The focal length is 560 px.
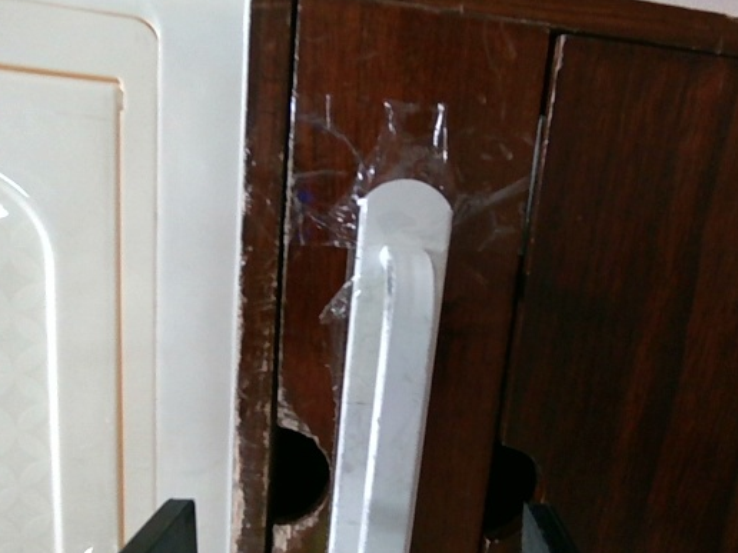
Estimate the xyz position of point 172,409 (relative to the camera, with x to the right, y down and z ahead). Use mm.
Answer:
(-70, 48, 199)

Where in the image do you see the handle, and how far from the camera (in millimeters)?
[385, 427], 162 millimeters

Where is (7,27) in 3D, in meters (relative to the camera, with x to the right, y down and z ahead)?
(-0.109, -0.075, 0.177)

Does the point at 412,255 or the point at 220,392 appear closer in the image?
the point at 412,255

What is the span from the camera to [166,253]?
0.19m

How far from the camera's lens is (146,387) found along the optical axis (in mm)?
198

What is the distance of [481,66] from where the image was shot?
0.17 m

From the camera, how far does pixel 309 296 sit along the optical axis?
7.30 inches

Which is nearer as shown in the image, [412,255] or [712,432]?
[412,255]

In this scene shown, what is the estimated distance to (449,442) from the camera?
0.20 metres

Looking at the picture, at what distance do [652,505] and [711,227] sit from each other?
0.367 feet

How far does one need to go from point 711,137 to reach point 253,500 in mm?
204

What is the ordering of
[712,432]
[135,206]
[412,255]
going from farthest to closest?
[712,432] > [135,206] > [412,255]

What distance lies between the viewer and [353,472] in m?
0.19

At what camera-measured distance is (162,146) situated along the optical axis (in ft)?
0.60

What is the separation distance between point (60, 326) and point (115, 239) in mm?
37

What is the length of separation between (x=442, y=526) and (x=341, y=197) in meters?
0.13

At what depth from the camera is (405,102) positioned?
0.575ft
